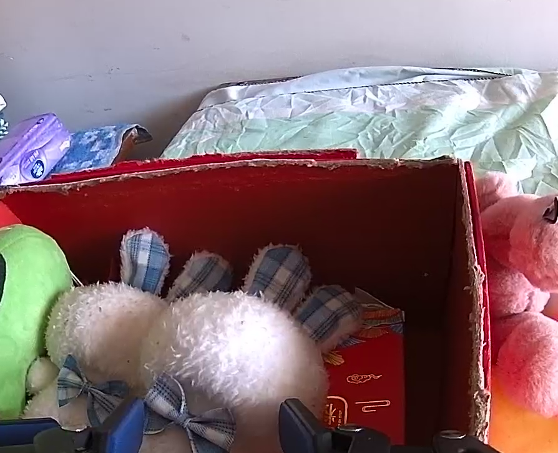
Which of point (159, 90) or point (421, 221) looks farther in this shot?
point (159, 90)

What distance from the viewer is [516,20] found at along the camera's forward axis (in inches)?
18.76

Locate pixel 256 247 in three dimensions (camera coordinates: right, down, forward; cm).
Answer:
(-1.2, 1.2, 26.4)

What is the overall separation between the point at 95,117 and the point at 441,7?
57.1 centimetres

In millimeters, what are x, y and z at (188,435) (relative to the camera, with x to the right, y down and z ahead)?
(-32, 77, 157)

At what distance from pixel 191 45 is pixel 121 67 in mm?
127

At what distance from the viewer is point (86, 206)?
0.272 metres

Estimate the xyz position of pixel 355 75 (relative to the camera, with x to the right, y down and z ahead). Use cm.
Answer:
(9.7, -18.7, 55.0)

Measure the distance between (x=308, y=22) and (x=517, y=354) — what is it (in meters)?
0.502

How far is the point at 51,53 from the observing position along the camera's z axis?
66.5 centimetres

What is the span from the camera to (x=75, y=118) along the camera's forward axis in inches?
29.52

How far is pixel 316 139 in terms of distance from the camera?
0.476m

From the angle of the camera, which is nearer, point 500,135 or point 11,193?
point 11,193

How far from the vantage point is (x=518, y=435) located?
0.179 meters

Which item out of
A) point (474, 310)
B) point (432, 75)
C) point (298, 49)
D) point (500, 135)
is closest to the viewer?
point (474, 310)

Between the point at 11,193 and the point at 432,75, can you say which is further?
the point at 432,75

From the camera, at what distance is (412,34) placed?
1.750ft

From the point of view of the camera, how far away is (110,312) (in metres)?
0.207

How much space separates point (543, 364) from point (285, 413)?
11.1cm

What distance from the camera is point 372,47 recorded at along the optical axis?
55.9 cm

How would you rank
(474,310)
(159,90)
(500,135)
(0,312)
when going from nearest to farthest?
(474,310), (0,312), (500,135), (159,90)

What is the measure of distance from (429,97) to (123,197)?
0.373m

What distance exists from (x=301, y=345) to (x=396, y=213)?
86 mm
